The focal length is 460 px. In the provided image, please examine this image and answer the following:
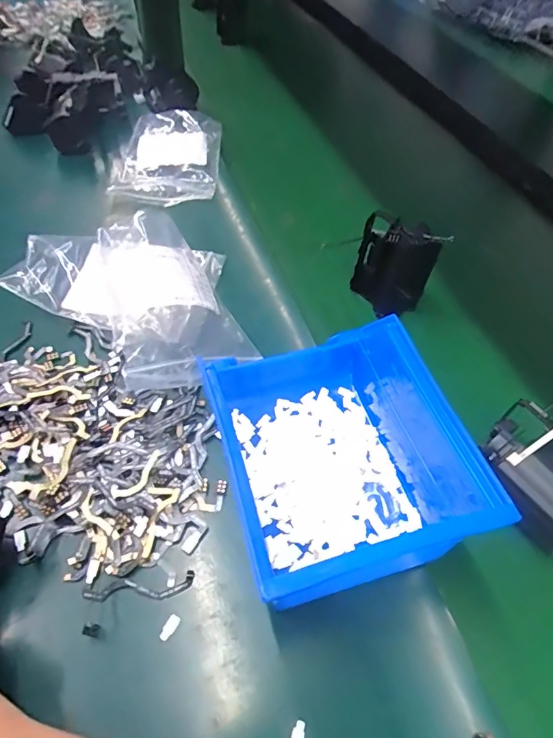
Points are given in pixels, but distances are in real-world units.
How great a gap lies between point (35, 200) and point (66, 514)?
1.002 feet

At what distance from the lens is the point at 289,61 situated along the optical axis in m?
0.780

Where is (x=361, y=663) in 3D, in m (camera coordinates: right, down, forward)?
(0.039, 0.134, 0.212)

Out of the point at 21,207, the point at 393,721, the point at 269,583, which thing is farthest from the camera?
the point at 21,207

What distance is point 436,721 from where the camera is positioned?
0.199m

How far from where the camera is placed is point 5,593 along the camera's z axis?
9.08 inches

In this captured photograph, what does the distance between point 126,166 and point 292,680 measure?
458 millimetres

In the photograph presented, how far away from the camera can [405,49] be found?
57.35 inches

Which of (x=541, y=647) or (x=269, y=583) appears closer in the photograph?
(x=269, y=583)

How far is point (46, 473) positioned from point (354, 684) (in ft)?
0.631

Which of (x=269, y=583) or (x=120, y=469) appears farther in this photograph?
(x=120, y=469)

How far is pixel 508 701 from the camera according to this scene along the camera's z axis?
0.214 meters

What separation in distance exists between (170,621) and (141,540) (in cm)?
4.3

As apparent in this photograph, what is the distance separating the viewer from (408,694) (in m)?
0.205

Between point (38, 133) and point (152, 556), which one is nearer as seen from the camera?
point (152, 556)

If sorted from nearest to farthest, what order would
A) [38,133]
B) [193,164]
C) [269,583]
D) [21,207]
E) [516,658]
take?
[269,583] → [516,658] → [21,207] → [193,164] → [38,133]

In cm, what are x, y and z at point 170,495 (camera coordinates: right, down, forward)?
(-5.8, 7.0, 25.7)

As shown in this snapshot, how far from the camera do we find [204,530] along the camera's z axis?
249mm

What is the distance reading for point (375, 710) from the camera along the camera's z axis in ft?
0.662

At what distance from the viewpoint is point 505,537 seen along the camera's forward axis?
0.256 m

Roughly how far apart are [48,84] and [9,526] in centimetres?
49.0

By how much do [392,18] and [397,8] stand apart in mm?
30

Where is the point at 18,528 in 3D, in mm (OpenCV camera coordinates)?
(-138, 85, 248)
